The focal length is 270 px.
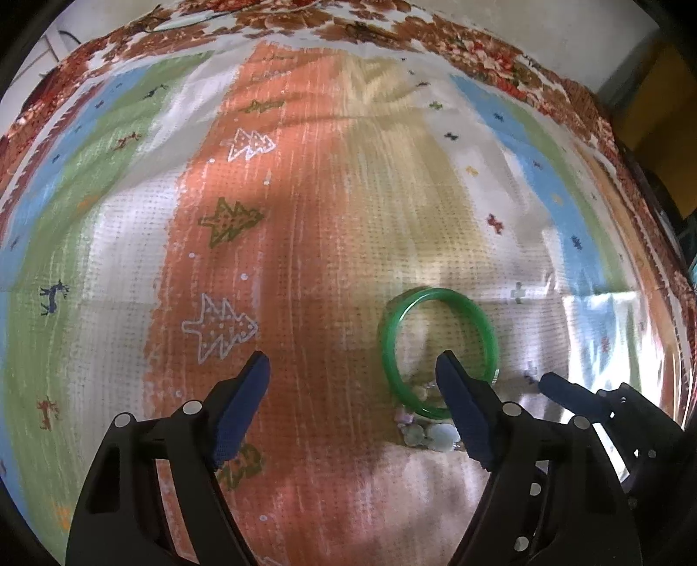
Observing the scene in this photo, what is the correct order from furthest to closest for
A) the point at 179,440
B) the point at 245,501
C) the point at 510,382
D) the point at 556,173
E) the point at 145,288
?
the point at 556,173 > the point at 510,382 > the point at 145,288 > the point at 245,501 > the point at 179,440

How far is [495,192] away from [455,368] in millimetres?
181

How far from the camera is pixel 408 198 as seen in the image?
18.0 centimetres

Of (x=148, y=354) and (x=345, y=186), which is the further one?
(x=345, y=186)

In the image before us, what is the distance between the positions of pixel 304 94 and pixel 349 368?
253 mm

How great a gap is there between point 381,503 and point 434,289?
0.12 metres

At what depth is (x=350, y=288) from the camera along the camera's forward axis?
5.74 inches

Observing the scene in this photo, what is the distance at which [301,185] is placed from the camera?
168 mm

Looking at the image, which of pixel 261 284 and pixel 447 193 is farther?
pixel 447 193

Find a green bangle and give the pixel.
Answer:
(439, 294)

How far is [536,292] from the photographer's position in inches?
6.71

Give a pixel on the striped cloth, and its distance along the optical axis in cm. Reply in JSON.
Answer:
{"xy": [304, 217], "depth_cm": 15.8}

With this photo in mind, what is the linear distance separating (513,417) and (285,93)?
0.30m

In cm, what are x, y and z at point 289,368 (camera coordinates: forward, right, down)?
(12.6, -3.2, 4.0)

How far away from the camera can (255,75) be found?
213 mm

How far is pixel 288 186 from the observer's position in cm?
16.6

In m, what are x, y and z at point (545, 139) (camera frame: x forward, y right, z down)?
(0.331, 0.343, -0.265)

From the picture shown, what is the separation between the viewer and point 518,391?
141 millimetres

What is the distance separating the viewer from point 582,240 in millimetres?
226
